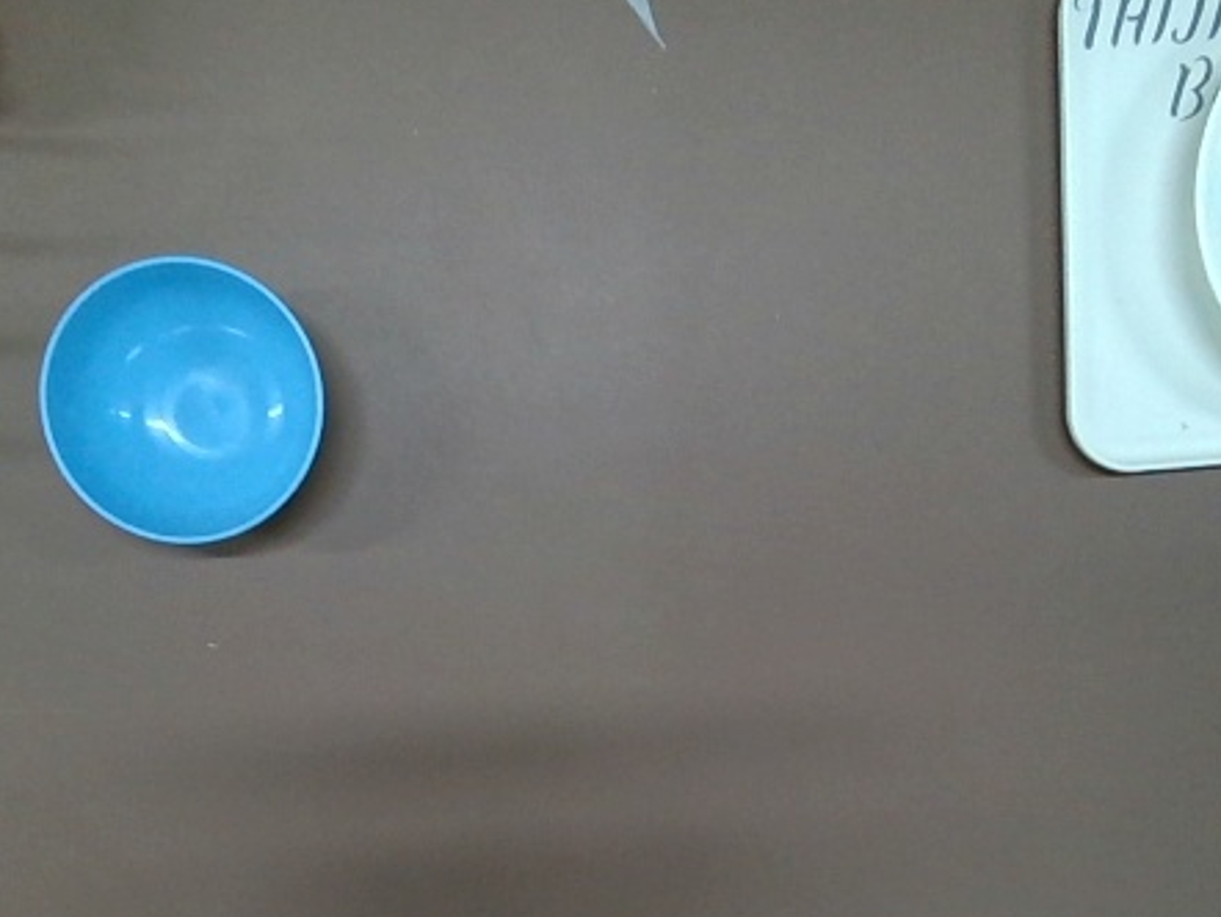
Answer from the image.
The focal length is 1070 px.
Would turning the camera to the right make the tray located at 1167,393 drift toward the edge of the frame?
no
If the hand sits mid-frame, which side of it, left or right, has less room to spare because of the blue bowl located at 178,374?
left
